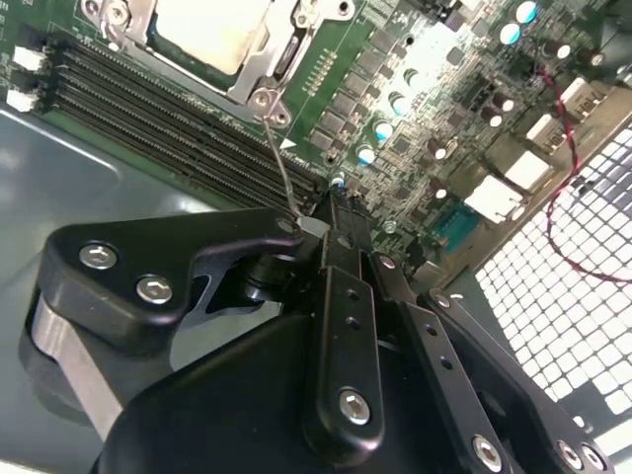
**What is the depth value of the surface at (310, 282)? No need to be exact. Write numbers in words.**
eleven centimetres

**What is the depth value of the surface at (532, 140)? No need to be exact. Write numbers in words.**
eighteen centimetres

**What is the depth value of the surface at (593, 429)? No need to be exact. Write numbers in words.**
twelve centimetres

**What is the depth value of the surface at (203, 54)? No need to be exact. Write numbers in words.**
seventeen centimetres

**What is the depth value of the surface at (541, 19)? No need to be exact. Write numbers in words.**
seventeen centimetres

